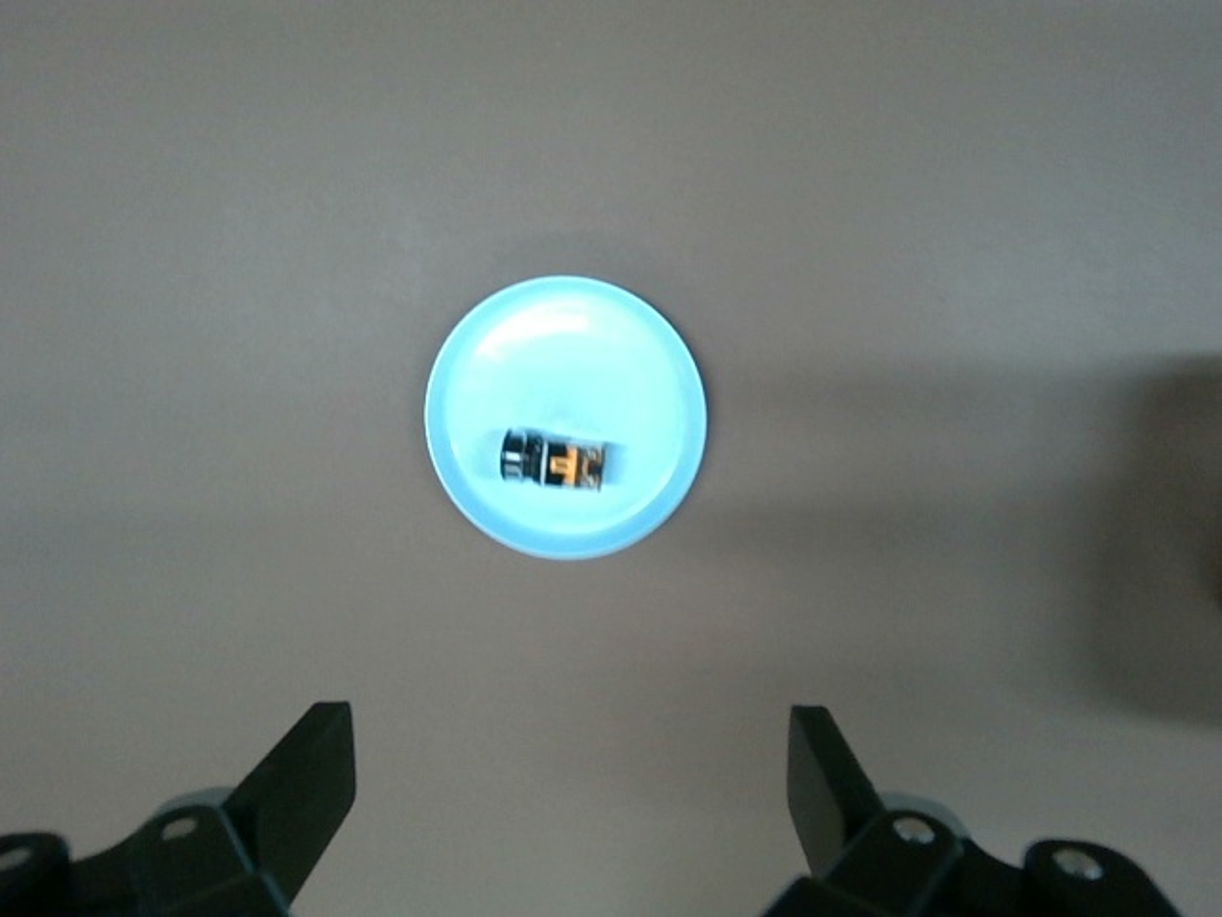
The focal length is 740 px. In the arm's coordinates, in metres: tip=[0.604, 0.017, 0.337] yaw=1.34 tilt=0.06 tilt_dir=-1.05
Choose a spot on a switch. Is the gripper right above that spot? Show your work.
Switch: pixel (556, 461)
Spot straight below the gripper: (626, 491)
Error right in the image: about -0.043 m
Error up in the image: about 0.025 m
Image right, in the arm's axes = (cos(yaw), sin(yaw)) = (cos(1.34), sin(1.34)) = (0.229, 0.973)
Image up, in the arm's axes = (-sin(yaw), cos(yaw)) = (-0.973, 0.229)
Move = error right * image right + error up * image up = -0.043 * (0.229, 0.973) + 0.025 * (-0.973, 0.229) = (-0.034, -0.036) m
New position = tip + move = (0.604, 0.017) + (-0.034, -0.036) = (0.570, -0.019) m
Length of the move = sqrt((-0.034)^2 + (-0.036)^2) = 0.050 m
Lined up (within 0.02 m)? 0.050 >= 0.02, so no
